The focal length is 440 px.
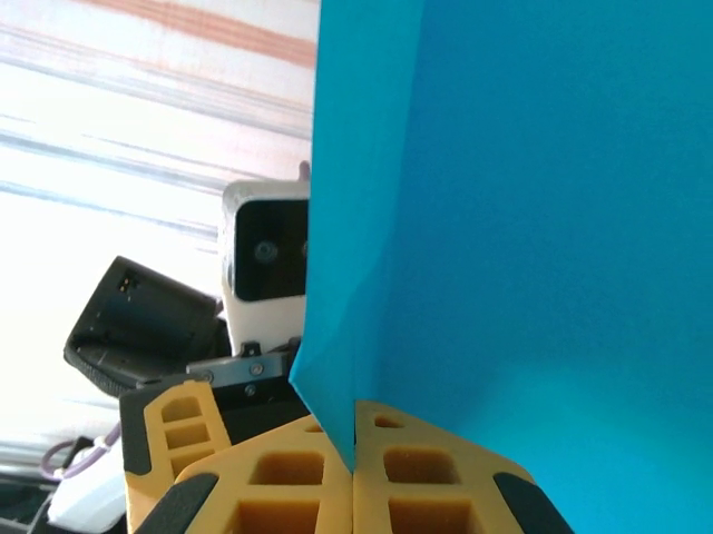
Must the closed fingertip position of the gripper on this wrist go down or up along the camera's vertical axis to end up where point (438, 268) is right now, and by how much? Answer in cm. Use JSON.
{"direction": "up", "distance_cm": 3.3}

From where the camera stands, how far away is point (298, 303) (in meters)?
0.179

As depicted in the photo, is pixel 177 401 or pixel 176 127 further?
pixel 176 127

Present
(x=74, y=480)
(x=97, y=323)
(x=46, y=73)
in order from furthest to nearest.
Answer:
(x=46, y=73) > (x=74, y=480) > (x=97, y=323)

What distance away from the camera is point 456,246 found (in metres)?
0.125

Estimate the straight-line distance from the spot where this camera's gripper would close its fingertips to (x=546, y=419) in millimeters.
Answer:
73

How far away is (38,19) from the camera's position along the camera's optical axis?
59.1cm

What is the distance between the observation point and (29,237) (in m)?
0.679

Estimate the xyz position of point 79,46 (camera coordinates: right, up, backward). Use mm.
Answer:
(-381, 303, -604)

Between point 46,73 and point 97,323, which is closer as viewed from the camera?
point 97,323

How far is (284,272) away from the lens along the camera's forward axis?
16.9 cm

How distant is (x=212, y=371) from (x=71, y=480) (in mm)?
310

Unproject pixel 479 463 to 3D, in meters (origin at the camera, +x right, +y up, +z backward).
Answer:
(0.019, -0.030, -0.066)

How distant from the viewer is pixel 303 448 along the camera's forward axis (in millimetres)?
72

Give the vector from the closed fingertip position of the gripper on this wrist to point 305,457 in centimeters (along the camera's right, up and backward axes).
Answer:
(-0.9, 0.2, 2.2)

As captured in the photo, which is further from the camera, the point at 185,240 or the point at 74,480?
the point at 185,240

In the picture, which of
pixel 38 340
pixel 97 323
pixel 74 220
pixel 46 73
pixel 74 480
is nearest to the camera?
pixel 97 323

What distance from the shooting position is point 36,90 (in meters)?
0.617

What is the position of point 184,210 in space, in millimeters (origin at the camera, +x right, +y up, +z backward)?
(-264, 83, -682)

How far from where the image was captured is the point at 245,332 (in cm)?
17.5

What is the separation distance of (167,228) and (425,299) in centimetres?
64.6

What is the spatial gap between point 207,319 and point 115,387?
5.4cm

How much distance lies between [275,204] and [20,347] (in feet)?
2.625

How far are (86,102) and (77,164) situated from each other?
0.091 m

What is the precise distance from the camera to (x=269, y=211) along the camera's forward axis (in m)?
0.157

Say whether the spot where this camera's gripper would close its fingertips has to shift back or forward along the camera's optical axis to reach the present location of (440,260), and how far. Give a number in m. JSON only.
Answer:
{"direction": "forward", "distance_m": 0.031}
